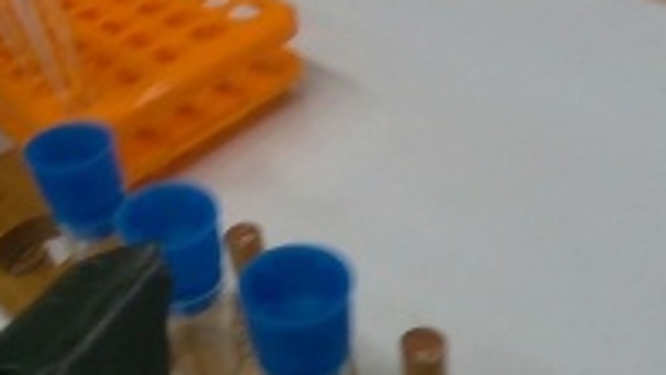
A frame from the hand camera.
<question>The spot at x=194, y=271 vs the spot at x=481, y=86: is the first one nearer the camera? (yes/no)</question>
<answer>yes</answer>
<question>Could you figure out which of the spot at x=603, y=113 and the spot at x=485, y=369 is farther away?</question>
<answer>the spot at x=603, y=113</answer>
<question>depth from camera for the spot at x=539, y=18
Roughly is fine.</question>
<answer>40 cm</answer>
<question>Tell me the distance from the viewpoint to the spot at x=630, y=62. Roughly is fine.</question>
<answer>35 cm</answer>
